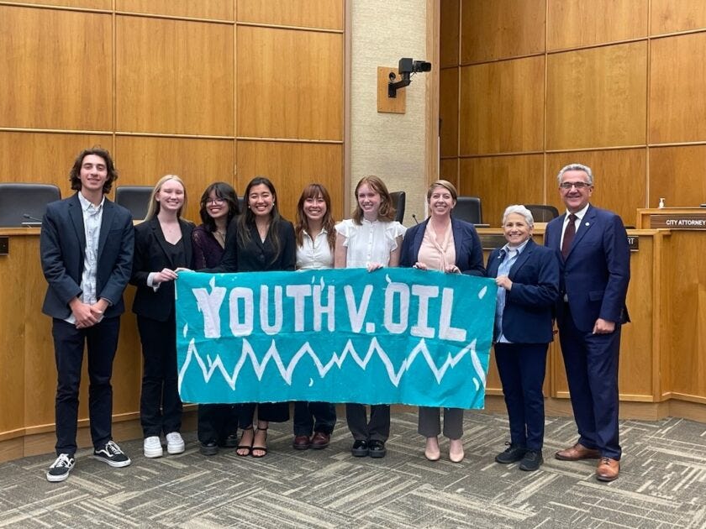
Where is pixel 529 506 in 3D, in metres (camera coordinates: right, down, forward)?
(0.69, 0.94, 2.82)

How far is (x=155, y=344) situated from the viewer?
346 centimetres

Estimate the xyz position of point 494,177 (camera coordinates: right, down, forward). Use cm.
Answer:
(166, -102, 854)

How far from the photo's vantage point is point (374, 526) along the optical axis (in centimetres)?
261

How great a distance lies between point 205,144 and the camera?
19.9 ft

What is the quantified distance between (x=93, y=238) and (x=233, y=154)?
307 centimetres

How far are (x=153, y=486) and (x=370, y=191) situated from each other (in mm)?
1617

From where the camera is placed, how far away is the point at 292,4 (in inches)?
245

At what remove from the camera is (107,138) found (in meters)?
5.79

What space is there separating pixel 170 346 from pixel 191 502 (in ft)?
2.89

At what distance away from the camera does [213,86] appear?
6.05 m

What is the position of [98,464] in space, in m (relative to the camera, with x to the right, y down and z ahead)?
(-1.17, 0.92, 3.33)

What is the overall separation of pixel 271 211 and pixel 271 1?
11.2 ft

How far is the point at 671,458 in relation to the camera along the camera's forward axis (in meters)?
3.49

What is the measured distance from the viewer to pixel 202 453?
3481 millimetres

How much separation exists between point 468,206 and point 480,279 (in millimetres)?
2567

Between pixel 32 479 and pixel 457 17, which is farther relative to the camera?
pixel 457 17

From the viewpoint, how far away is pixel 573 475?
127 inches

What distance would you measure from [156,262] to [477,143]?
19.6ft

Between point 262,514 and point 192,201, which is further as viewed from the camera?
point 192,201

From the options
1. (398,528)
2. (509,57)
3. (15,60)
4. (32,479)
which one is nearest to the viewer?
(398,528)

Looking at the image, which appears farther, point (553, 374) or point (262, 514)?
point (553, 374)

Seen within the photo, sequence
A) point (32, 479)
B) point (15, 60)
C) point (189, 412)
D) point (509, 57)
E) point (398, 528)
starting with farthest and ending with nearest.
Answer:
point (509, 57)
point (15, 60)
point (189, 412)
point (32, 479)
point (398, 528)
